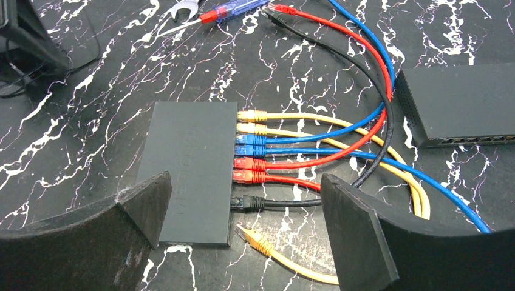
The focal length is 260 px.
In OpenGL-style texture coordinates with v = 0 at the bottom of the image, which has the smaller v, the switch or the yellow plug? -> the yellow plug
Calling sorted(objects, key=lambda o: o.y) on pixel coordinates with y pointing down, which is first, the switch or the yellow plug? -> the switch
In the camera view, is neither 'the gripper is right of the switch' nor 'the switch is left of the gripper' false? -> yes
